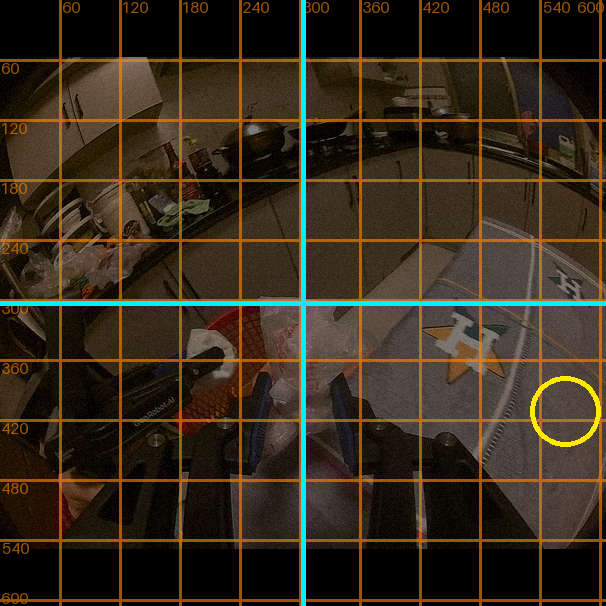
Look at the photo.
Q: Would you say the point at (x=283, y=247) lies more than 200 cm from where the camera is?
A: No.
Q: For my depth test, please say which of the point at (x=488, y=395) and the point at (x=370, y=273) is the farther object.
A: point at (x=370, y=273)
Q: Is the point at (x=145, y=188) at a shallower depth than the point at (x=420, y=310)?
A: No.
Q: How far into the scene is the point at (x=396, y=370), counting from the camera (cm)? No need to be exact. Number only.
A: 19
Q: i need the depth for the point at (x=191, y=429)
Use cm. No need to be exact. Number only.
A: 21
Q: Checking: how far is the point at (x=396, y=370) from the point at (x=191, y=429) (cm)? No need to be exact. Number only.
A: 21
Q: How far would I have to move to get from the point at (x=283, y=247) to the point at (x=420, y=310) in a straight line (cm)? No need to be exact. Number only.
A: 66
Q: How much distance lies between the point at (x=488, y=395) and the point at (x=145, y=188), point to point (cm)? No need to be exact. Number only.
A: 103
